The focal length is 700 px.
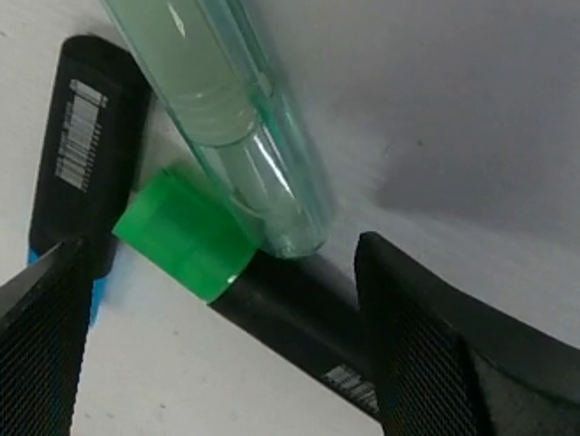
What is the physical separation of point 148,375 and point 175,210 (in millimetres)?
104

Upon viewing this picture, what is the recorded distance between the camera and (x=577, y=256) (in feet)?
0.493

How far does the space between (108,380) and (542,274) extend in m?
0.173

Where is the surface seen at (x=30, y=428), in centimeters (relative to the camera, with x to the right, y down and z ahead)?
(-3.8, 3.0, 10.1)

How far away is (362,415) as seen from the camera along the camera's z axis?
0.217 metres

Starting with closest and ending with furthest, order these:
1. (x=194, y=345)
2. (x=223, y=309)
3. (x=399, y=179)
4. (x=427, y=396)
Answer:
(x=427, y=396) → (x=399, y=179) → (x=223, y=309) → (x=194, y=345)

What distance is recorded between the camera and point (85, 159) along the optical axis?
16.8 cm

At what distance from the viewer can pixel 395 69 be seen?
5.39 inches

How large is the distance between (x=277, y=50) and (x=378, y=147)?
3.0 cm

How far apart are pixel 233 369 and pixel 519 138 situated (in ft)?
0.419

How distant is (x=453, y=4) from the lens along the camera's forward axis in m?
0.124

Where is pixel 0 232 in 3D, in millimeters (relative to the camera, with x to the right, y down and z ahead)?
(-99, 5, 231)

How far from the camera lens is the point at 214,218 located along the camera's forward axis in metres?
0.171

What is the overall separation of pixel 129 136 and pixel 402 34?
0.069 metres

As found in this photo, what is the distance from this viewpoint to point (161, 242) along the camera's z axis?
0.173 metres

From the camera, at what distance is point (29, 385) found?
0.100 m

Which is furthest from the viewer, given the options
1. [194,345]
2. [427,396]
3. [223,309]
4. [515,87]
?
[194,345]

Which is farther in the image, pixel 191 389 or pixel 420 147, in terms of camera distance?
pixel 191 389

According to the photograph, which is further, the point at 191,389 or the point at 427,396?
the point at 191,389

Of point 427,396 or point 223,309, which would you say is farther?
point 223,309

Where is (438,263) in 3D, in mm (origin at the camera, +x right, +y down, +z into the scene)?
(34, 10, 166)

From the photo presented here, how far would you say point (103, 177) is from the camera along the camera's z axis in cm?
17.1

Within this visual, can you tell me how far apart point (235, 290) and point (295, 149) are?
0.139 ft
